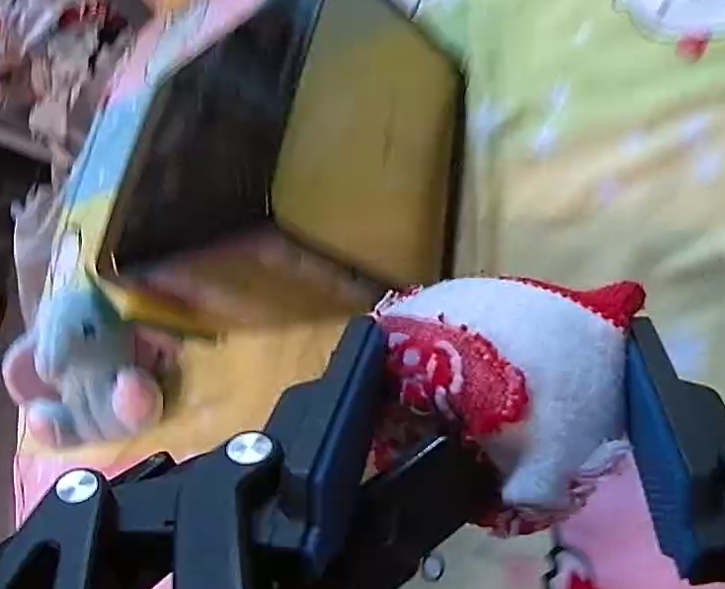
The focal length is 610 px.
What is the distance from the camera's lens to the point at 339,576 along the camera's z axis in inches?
3.56

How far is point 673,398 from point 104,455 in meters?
0.390

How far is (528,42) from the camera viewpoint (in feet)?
0.826

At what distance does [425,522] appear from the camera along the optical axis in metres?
0.101

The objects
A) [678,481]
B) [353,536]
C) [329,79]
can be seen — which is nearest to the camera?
[678,481]

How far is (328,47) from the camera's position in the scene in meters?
0.202

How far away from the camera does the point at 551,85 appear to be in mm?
235

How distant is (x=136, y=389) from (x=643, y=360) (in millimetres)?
294

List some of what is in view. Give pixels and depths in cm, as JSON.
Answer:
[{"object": "grey-and-pink plush elephant", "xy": [84, 366], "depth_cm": 33.2}]

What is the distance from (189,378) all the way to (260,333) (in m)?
0.068

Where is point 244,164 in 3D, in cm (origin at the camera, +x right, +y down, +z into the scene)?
(-3.9, -4.0, 19.2)

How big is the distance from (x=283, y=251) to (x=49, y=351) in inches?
7.76

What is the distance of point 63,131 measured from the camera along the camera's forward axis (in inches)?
29.53

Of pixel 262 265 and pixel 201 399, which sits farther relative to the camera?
pixel 201 399

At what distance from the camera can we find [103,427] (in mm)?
335

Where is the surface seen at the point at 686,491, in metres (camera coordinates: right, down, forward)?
(0.041, 0.028, 0.071)

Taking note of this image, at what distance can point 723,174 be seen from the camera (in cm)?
17.3

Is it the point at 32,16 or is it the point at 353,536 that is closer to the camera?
the point at 353,536
